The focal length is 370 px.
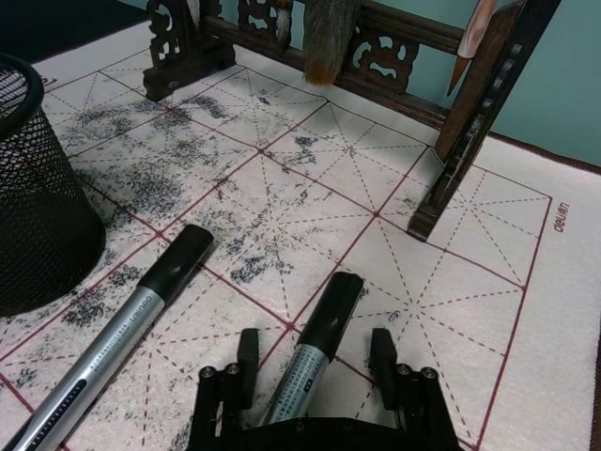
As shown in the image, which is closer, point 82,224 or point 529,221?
point 82,224

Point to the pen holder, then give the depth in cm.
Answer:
(38, 188), 16.2 cm

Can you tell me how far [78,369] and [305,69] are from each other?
0.214 m

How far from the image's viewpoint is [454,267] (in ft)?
0.748

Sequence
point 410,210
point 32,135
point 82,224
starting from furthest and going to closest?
point 410,210
point 82,224
point 32,135

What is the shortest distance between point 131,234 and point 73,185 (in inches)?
1.87

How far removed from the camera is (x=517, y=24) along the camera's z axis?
0.585 feet

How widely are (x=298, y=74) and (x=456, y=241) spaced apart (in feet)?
0.777

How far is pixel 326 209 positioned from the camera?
0.830 ft

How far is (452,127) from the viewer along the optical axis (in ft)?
0.743

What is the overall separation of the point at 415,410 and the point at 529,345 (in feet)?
0.343

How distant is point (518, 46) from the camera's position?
18.3 cm

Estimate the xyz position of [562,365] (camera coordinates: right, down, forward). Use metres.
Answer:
(0.138, 0.073, 0.192)

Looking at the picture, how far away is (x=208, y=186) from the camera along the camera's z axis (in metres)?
0.258

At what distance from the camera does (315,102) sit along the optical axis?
34.0 cm

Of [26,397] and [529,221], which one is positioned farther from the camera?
[529,221]

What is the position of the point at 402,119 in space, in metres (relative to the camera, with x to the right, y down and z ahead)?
(0.091, -0.097, 0.333)

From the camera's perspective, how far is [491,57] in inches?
7.62
